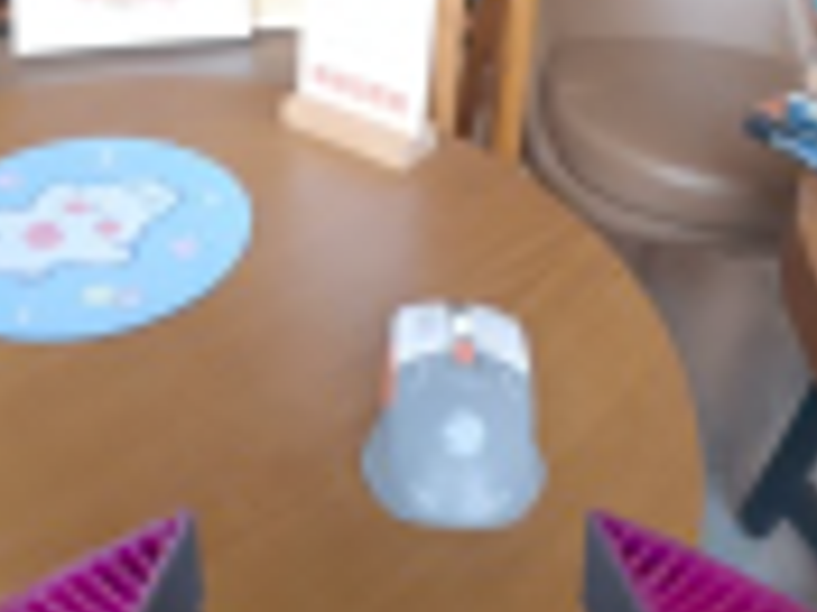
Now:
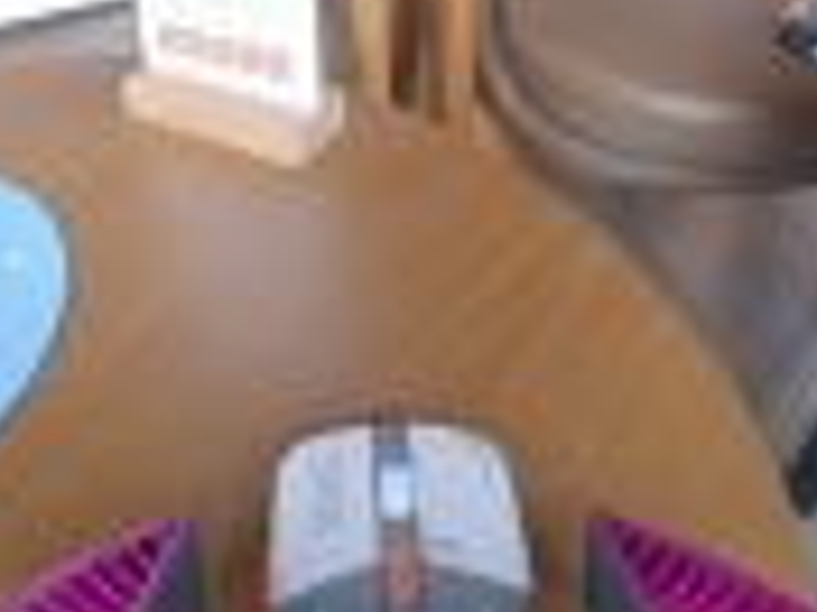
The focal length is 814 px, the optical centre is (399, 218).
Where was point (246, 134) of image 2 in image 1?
[370, 146]
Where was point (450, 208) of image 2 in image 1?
[499, 207]
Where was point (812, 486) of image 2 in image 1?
[766, 512]
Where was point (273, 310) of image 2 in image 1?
[386, 248]
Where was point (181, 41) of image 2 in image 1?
[329, 79]
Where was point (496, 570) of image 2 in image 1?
[517, 373]
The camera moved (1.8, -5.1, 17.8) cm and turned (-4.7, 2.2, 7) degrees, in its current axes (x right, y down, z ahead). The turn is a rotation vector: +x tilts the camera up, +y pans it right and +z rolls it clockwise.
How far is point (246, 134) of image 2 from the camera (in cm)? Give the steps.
In image 1: (370, 146)
Lens distortion: small
With the camera's turn undone = (370, 146) rotated by (4.7, -2.2, -7) degrees = (325, 84)
Shift in x = 325 - 246 = 79 px
Pixels from centre = 325 - 399 = -74 px
Depth = (focal length * move right - pixels from centre * move ahead) / shift = (814 * 1.8 - (-74) * 17.8) / 79 = (1465.2 - (-1317.2)) / 79 = 2782.4 / 79 = 35.2 cm
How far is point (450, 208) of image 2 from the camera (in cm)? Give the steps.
In image 1: (499, 207)
Lens distortion: small
With the camera's turn undone = (499, 207) rotated by (4.7, -2.2, -7) degrees = (462, 130)
Shift in y = 130 - 208 = -78 px
Pixels from centre = 130 - 218 = -88 px
Depth = (focal length * move down - pixels from centre * move ahead) / shift = (814 * (-5.1) - (-88) * 17.8) / (-78) = (-4151.4 - (-1566.4)) / (-78) = -2585 / (-78) = 33.1 cm
